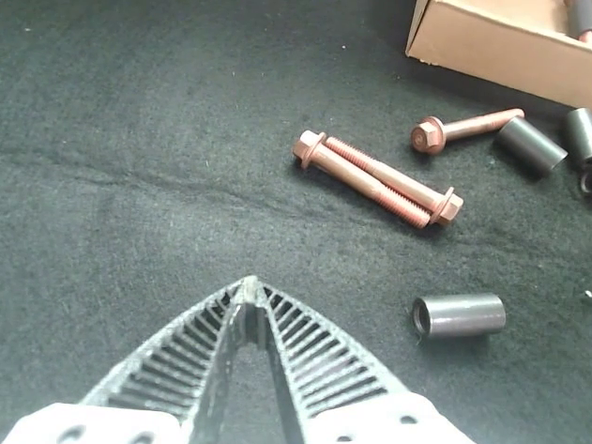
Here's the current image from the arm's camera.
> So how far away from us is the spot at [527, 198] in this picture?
Looking through the camera, the spot at [527, 198] is about 23.6 cm away.
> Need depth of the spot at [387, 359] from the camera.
The range from the camera to the spot at [387, 359] is 18.3 cm.
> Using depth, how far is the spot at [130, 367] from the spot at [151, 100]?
Measured point to point, the spot at [130, 367] and the spot at [151, 100] are 17.3 cm apart.
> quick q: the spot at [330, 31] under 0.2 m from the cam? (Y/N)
N
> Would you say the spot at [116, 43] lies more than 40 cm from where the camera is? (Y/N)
N
